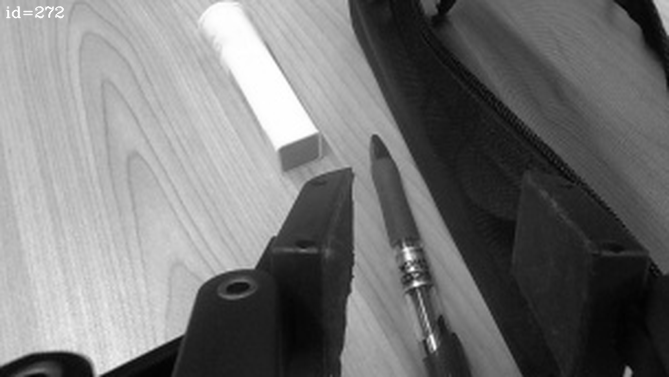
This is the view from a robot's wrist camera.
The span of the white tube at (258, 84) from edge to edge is 2.1 cm.
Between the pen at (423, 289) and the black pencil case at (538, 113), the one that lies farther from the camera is the black pencil case.
